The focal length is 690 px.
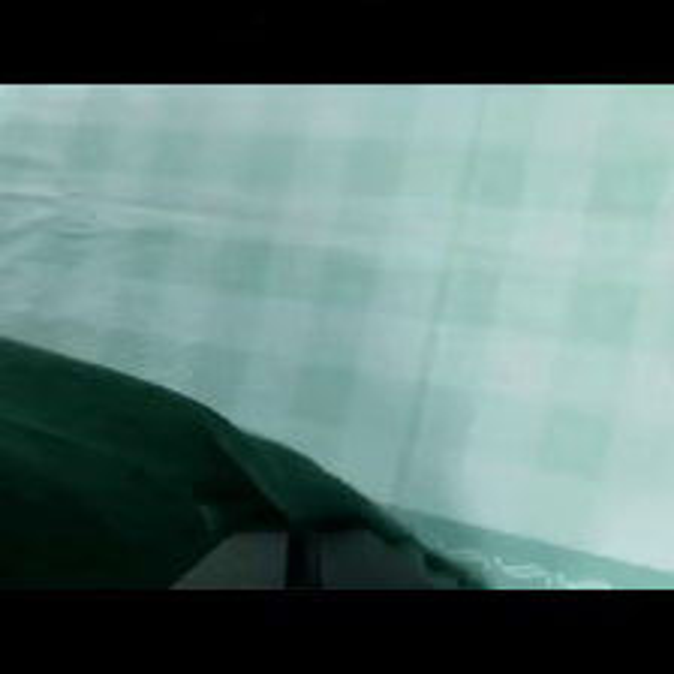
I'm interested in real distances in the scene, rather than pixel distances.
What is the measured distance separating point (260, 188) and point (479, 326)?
193 mm

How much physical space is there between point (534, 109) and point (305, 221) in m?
0.169

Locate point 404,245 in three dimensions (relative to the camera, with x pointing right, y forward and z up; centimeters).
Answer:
(7.7, 47.2, 8.9)

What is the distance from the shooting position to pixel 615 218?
0.431 metres

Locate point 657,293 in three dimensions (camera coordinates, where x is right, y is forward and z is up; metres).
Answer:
(0.220, 0.417, 0.049)

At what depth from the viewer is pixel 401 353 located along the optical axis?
0.462 metres

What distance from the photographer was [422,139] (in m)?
0.480

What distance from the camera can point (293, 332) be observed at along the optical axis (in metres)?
0.489

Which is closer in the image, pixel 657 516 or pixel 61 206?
pixel 657 516

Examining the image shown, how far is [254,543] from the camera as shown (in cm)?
15.2

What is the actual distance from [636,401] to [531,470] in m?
0.073

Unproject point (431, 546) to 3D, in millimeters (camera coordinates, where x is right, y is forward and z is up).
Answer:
(89, 440, -110)

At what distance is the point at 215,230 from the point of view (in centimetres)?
52.0

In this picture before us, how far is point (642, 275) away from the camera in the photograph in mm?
421

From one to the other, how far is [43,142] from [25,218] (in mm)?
66

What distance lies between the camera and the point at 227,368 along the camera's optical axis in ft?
1.646

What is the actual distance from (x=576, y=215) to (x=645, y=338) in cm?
8.9

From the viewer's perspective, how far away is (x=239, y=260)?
1.673 feet

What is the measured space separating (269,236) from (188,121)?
0.122 meters
